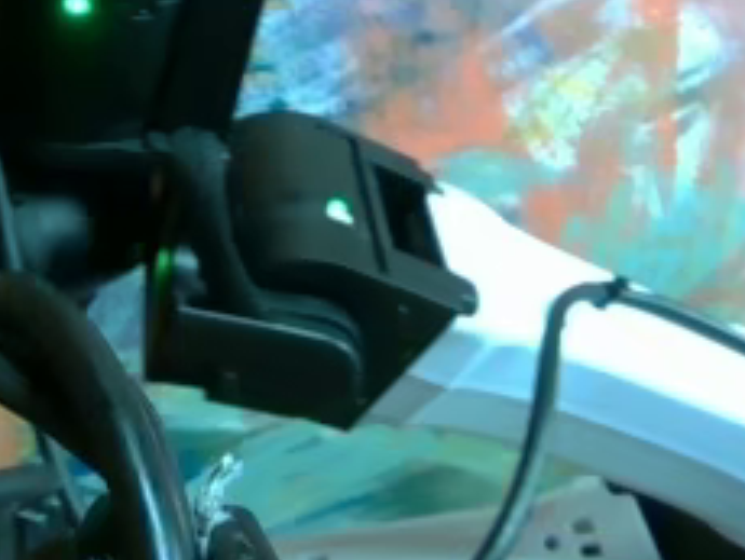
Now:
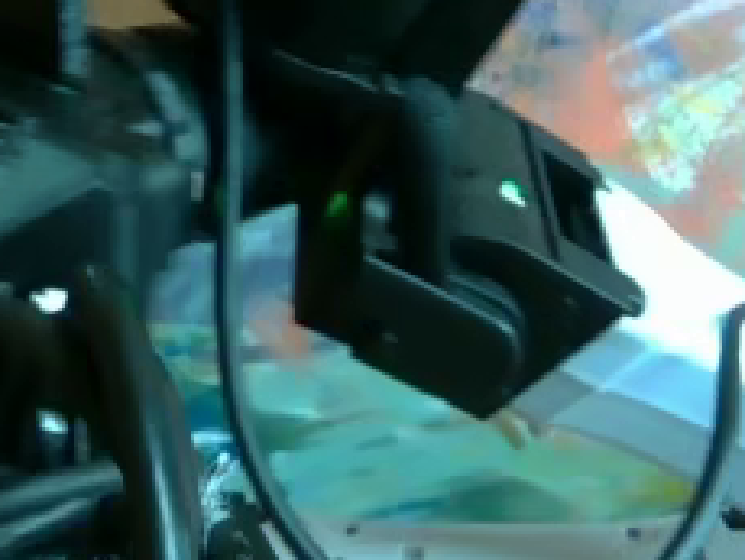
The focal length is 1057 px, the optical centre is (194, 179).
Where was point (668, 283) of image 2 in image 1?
[500, 276]
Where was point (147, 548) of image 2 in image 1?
on the gripper
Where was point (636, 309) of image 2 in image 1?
[469, 307]
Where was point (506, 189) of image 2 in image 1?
[333, 208]
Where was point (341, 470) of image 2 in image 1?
[275, 476]
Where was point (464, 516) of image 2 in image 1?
[397, 508]
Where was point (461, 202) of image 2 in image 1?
[286, 229]
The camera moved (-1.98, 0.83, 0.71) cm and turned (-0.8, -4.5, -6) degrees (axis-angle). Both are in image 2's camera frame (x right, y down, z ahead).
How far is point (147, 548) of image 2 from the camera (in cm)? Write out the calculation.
Same point in image 1: it moves with the camera, so can't triangulate
Depth by eye ≈ 7.9 cm
